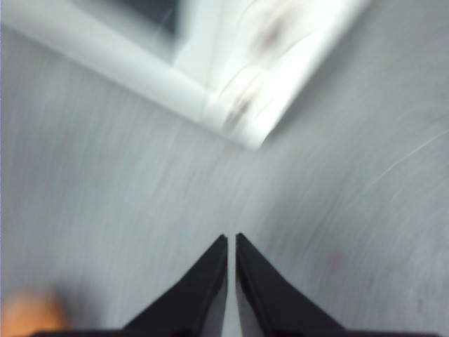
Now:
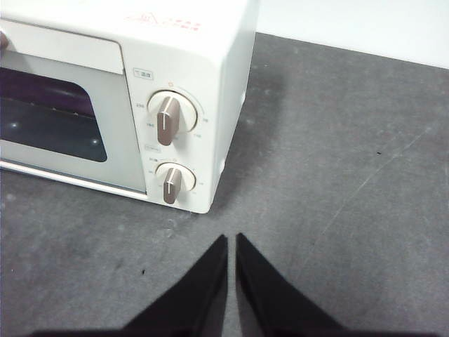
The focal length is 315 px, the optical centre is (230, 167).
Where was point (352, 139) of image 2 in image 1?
[422, 94]
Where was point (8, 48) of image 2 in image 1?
out of view
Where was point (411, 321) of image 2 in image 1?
[431, 286]
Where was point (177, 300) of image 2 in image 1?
on the gripper
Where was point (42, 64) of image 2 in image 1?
out of view
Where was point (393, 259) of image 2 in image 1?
[431, 227]
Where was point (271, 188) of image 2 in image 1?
[326, 129]
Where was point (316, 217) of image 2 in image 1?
[366, 169]
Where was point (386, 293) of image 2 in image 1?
[415, 257]
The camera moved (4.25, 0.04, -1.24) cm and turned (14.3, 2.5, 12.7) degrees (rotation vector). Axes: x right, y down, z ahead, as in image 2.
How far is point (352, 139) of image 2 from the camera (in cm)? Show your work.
Match in image 1: (422, 94)
Lens distortion: small
Corrected for the turn = (422, 94) rotated by (-14.3, -2.5, -12.7) degrees = (386, 138)
Disparity in x = 386 − 352 = 34 px
Pixels from centre = 386 − 230 = 156 px
Depth = (focal length × move right − pixels from centre × move ahead) ÷ disparity = (315 × 4.25 − 156 × (-1.24)) ÷ 34 = (1338.75 − (-193.44)) ÷ 34 = 1532.19 ÷ 34 = 45.1 cm
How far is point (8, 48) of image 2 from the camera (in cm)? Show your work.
Match in image 1: out of view, so can't triangulate
Estimated depth ≈ 21.4 cm
